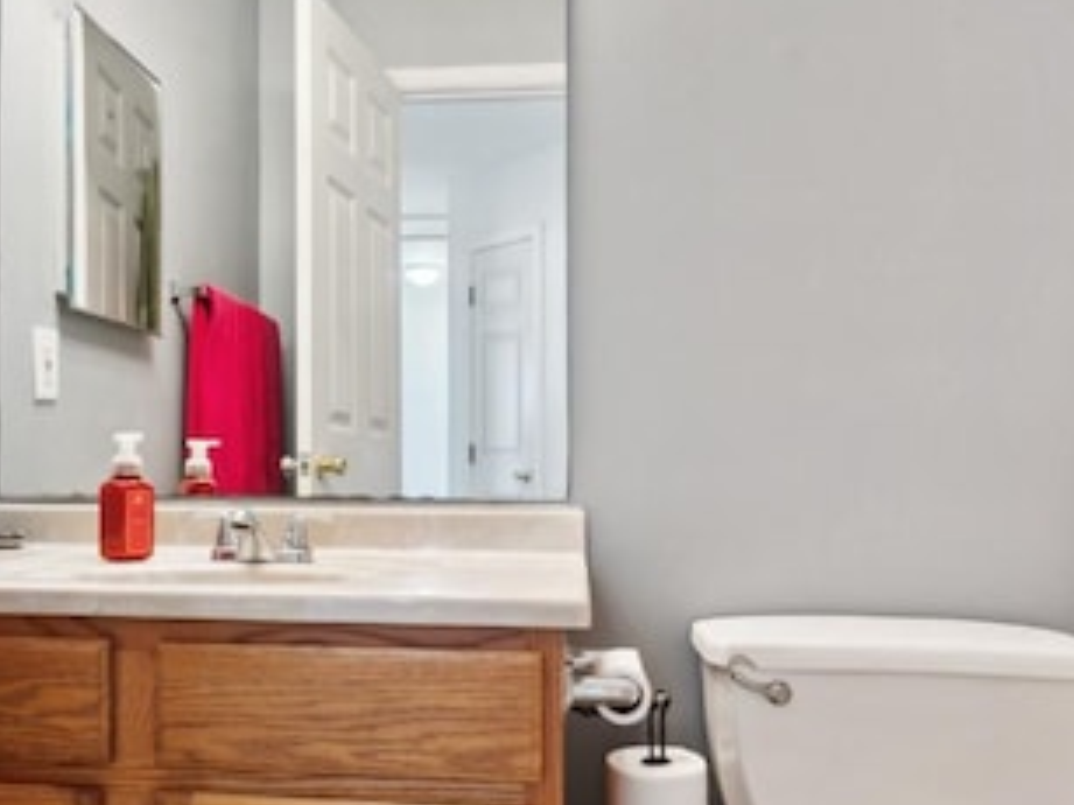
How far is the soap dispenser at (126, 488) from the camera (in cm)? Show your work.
Endpoints: (126, 431), (126, 563)
Physical span ≈ 17.9 cm
Span in the image = 563 - 431 = 132 px
Focal length ≈ 1080 px
Depth = focal length * physical span / span in the image = 1080 * 17.9 / 132 = 146.5 cm
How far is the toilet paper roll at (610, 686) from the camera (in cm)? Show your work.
Endpoints: (565, 687), (654, 688)
Physical span ≈ 11.2 cm
Span in the image = sqrt((654 - 565)^2 + (688 - 687)^2) = 89 px
Depth = focal length * physical span / span in the image = 1080 * 11.2 / 89 = 135.9 cm
